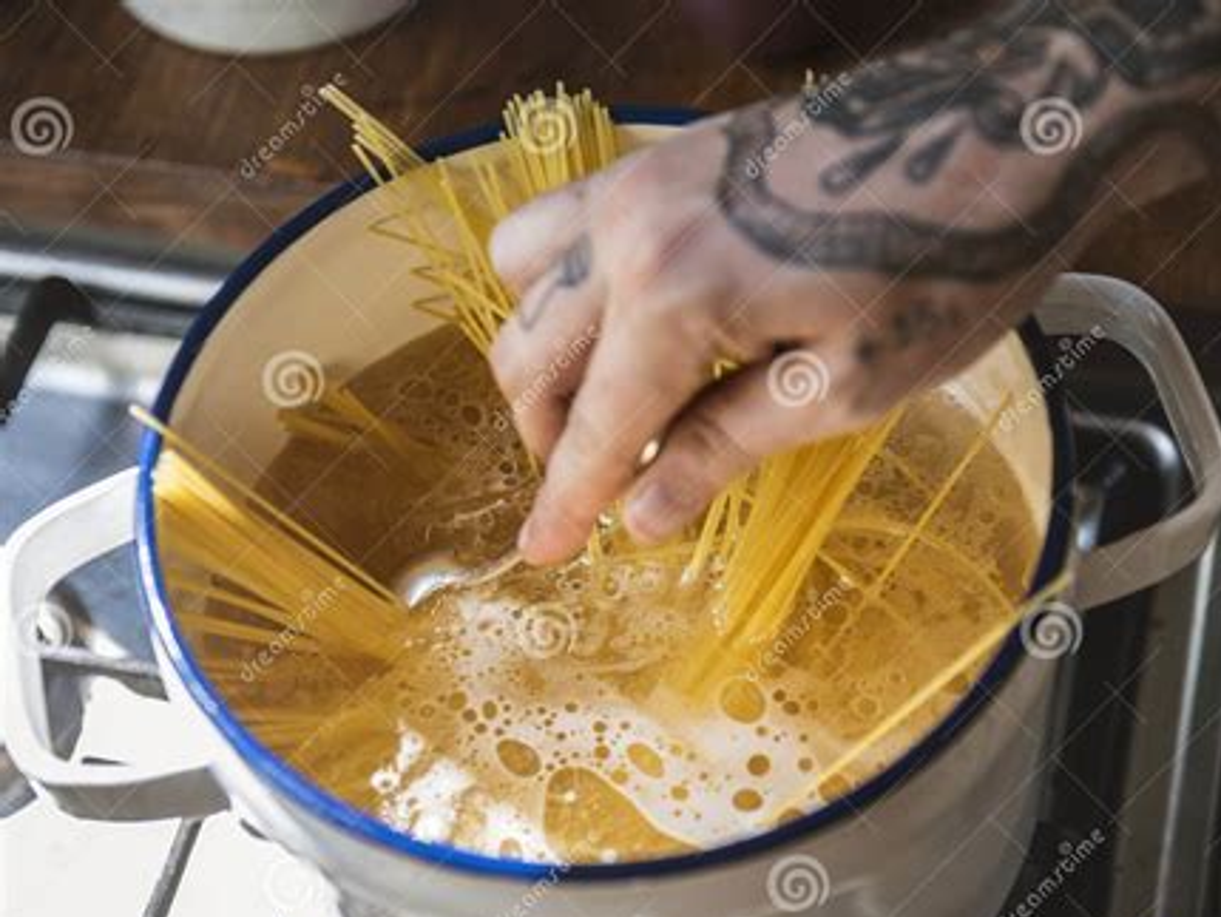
Relative to the camera, the pot handle near (1179, 410) sits at a depth of 805 millimeters.
The estimated distance from the blue rim of pot near (444, 850) to the pot handle near (1179, 410) is 242 millimeters.
The depth at the blue rim of pot is 702 millimeters.
In the real scene, pixel (345, 461) and pixel (44, 245) are separated by 200 millimeters, point to point.
